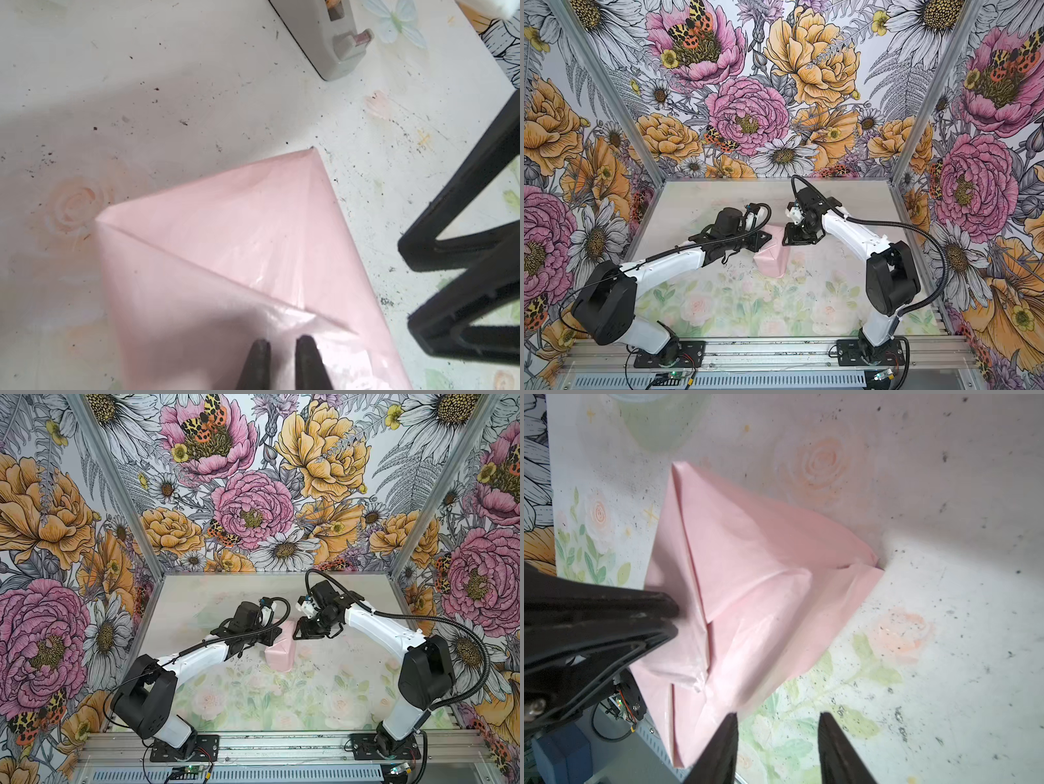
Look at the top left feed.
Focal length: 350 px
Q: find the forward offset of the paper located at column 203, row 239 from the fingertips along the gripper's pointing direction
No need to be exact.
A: Along the gripper's pointing direction, the paper located at column 203, row 239 lies ahead of the fingertips by 0.02 m.
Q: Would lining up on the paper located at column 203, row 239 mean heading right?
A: No
